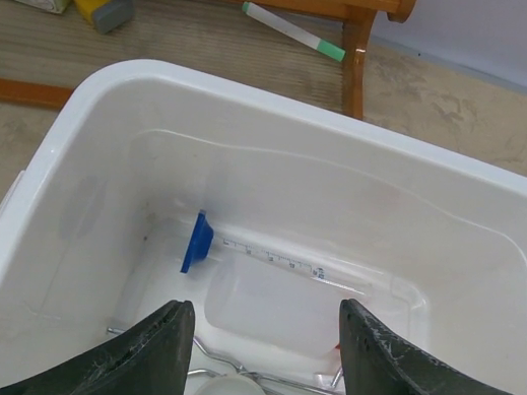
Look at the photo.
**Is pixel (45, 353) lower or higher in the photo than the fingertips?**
lower

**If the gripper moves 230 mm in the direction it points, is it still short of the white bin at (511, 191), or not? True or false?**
false

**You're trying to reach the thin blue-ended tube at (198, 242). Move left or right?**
left

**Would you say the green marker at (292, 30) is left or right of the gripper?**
right

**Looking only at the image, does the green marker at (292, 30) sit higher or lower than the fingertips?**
higher

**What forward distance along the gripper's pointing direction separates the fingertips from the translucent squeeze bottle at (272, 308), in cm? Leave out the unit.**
12.2

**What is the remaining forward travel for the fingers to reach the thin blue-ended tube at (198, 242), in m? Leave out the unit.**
0.152

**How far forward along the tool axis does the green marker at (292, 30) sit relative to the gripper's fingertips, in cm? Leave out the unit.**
39.7

